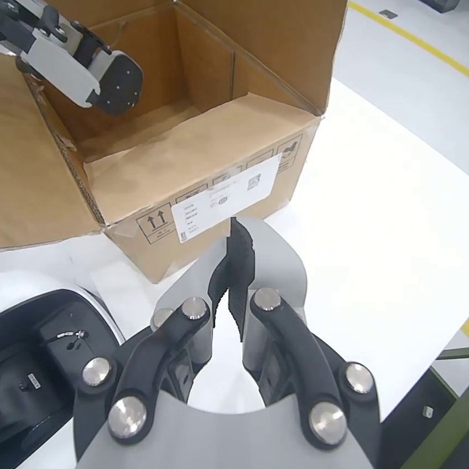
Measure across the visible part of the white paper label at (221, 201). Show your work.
Actual size ≈ 12.5 cm
Opposite edges: (175, 225), (275, 176)
Size in the image = √((275 - 175)² + (225 - 176)²) = 111 px
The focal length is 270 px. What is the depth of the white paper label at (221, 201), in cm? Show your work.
Depth = focal length × actual size / size in the image = 270 × 12.5 / 111 = 30.4 cm
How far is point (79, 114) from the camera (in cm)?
42.4
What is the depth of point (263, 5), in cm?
25.0
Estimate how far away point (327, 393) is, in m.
0.062
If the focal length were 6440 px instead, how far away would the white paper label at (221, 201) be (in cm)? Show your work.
Depth = focal length × actual size / size in the image = 6440 × 12.5 / 111 = 725.2 cm
